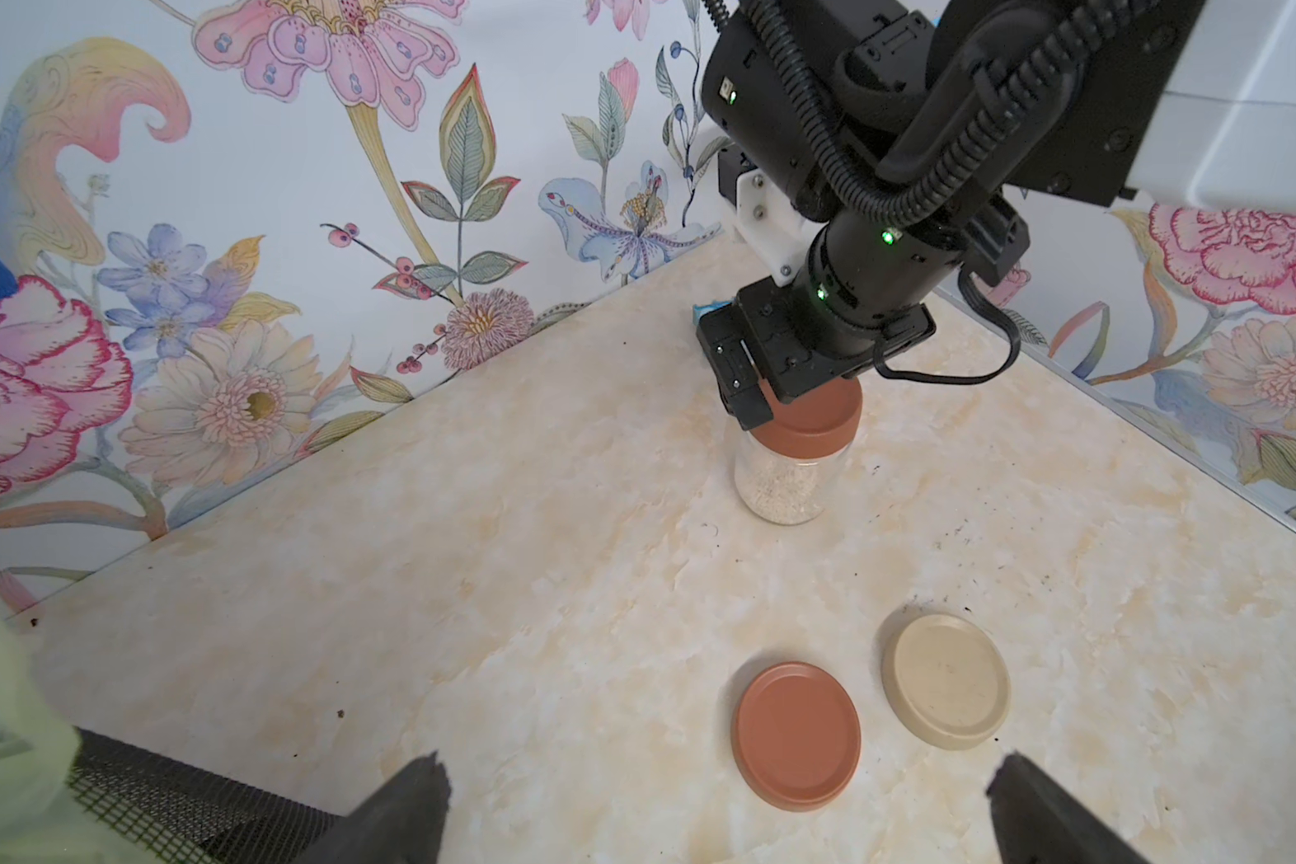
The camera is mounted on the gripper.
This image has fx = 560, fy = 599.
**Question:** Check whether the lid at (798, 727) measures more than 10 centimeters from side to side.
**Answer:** No

